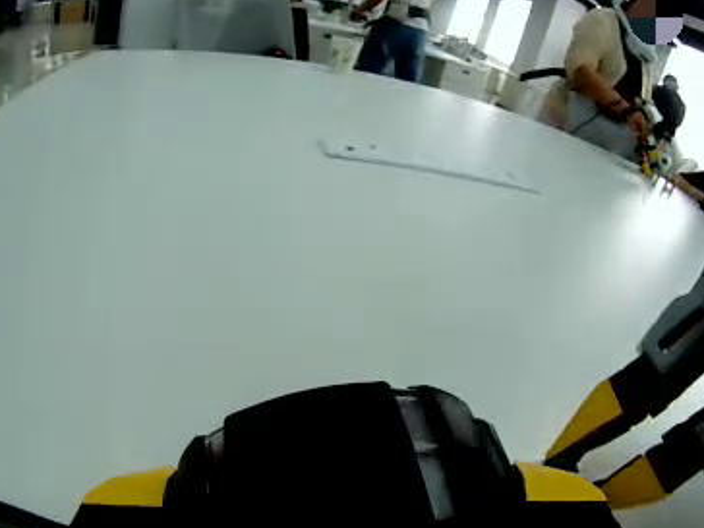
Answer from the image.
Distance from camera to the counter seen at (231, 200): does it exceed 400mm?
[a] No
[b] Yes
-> a
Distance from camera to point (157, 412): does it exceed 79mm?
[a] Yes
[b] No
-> a
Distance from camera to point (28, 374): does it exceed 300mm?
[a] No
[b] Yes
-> a
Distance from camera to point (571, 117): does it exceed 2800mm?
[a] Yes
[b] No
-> b
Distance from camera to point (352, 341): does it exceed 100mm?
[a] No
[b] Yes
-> b
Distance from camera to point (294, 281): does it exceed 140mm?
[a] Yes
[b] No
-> a
